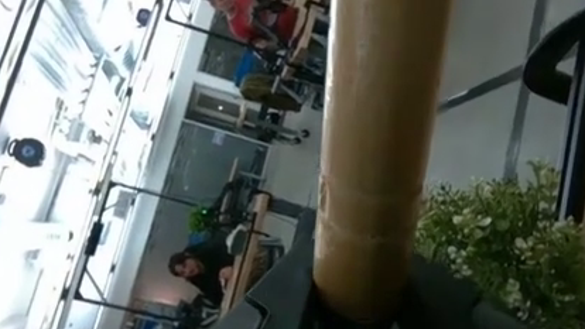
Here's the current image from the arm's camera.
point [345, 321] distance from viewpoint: 3.5 inches.
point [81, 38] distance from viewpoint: 145.9 inches.
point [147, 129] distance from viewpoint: 151.6 inches.
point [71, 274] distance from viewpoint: 141.2 inches.
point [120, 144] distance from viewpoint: 149.6 inches.
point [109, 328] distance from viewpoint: 140.6 inches.
